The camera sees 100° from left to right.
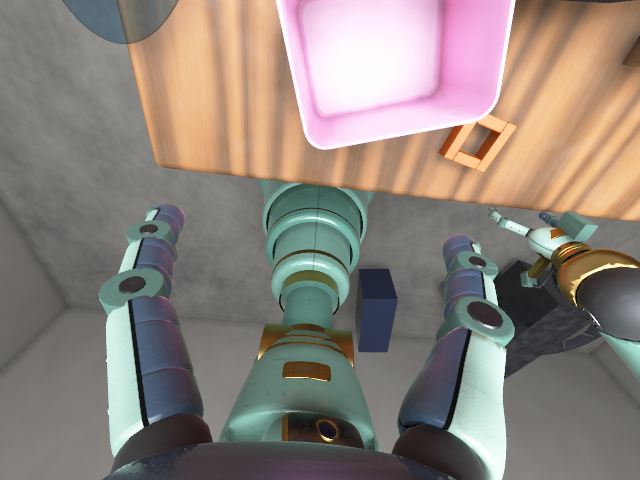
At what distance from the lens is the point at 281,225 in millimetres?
608

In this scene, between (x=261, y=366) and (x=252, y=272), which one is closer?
(x=261, y=366)

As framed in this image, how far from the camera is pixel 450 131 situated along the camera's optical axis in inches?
13.26

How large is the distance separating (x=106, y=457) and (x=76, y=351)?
646 millimetres

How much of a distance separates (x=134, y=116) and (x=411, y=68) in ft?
3.859

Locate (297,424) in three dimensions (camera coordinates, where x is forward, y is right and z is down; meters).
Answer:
(0.250, -0.021, 0.172)

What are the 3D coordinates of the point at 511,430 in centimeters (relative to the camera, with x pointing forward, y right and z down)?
(141.1, 101.1, 100.5)

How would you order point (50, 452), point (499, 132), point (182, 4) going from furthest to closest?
point (50, 452), point (499, 132), point (182, 4)

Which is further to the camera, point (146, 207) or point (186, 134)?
point (146, 207)

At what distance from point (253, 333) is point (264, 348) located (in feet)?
4.716

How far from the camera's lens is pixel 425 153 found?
1.158 ft

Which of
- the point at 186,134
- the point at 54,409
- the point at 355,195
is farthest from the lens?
the point at 54,409

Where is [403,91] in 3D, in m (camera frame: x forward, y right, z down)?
(0.309, 0.097, -0.172)

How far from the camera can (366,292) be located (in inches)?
50.47

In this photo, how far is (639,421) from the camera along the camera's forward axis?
1527 mm

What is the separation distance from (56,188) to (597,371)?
3303 mm

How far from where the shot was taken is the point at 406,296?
160.6 cm

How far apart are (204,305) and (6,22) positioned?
4.695 feet

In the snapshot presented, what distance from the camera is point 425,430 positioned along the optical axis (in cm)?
4.1

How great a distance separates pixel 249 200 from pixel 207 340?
953 mm

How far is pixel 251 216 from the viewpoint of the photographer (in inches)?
51.71

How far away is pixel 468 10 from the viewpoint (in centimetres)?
22.0

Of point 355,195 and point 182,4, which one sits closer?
point 182,4
